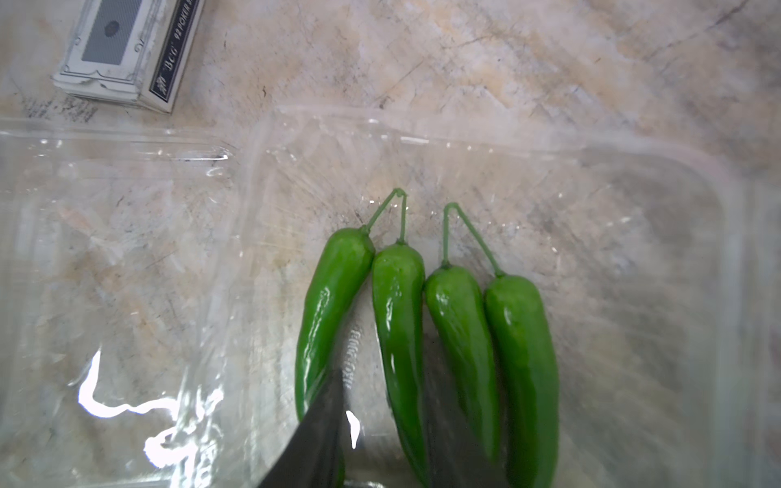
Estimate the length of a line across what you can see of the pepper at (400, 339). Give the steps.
Real size ≈ 1.6 cm
Endpoints: (378, 339), (421, 339)
Size in pixels = 421 − 378 = 43 px
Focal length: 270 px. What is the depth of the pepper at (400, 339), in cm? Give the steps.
Distance = focal length × real size / size in pixels = 270 × 1.6 / 43 = 10.0 cm
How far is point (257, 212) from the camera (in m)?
0.146
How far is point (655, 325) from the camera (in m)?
0.110
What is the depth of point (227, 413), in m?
0.133
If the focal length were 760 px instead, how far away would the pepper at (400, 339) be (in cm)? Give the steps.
Distance = focal length × real size / size in pixels = 760 × 1.6 / 43 = 28.3 cm
